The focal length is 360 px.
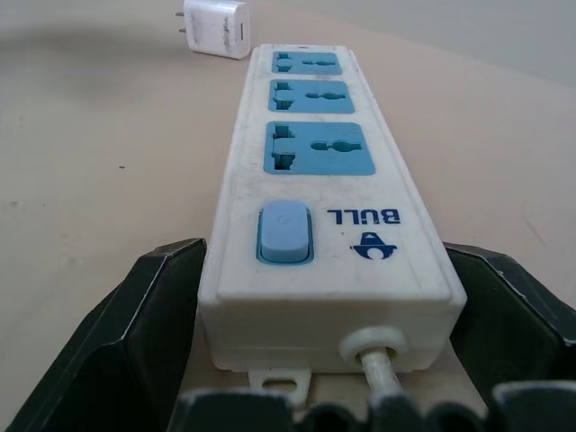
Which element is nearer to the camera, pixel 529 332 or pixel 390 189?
pixel 529 332

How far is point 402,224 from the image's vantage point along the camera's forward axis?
84 mm

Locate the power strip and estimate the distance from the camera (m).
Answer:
(324,224), 0.083 m

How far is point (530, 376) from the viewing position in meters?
0.06

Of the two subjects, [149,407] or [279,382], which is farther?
[279,382]

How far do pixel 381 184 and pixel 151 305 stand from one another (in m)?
0.06

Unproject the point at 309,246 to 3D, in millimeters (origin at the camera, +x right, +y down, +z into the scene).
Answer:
(6, 7, 78)

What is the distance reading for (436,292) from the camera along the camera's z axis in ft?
0.23

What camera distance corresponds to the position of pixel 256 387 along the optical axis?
0.08 metres

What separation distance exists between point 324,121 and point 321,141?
0.01m

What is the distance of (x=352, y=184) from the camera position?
9.5 centimetres

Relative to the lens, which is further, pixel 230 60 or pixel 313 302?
pixel 230 60

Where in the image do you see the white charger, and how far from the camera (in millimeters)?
(215, 29), 268 millimeters

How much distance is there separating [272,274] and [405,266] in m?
0.03

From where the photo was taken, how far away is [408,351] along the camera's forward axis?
0.08m

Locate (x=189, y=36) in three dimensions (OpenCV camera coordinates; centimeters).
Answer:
(-7.5, -14.3, 28.2)

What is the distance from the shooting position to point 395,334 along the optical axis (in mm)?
74

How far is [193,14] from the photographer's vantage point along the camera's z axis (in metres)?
0.27
